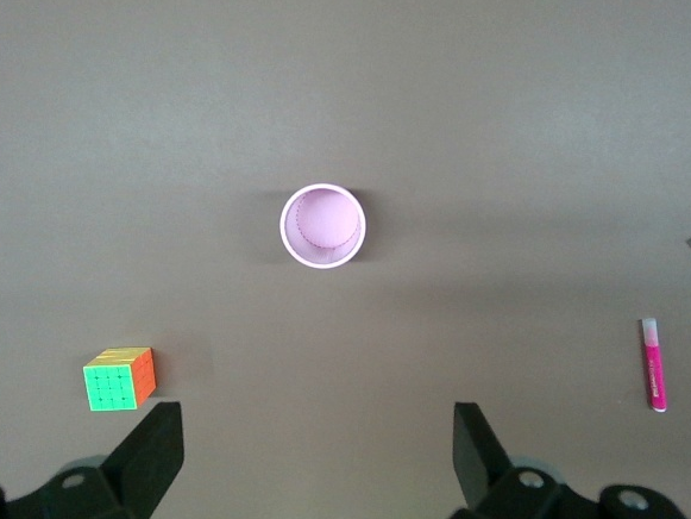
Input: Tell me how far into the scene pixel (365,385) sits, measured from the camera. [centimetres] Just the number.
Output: 62.5
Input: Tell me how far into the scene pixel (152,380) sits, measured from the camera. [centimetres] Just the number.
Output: 61.8
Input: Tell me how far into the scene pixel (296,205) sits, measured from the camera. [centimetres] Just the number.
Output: 54.5
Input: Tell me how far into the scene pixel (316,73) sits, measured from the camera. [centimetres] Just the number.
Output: 55.1
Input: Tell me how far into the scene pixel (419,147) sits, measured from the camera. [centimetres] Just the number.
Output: 56.5
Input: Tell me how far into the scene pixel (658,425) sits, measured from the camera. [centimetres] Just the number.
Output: 63.0
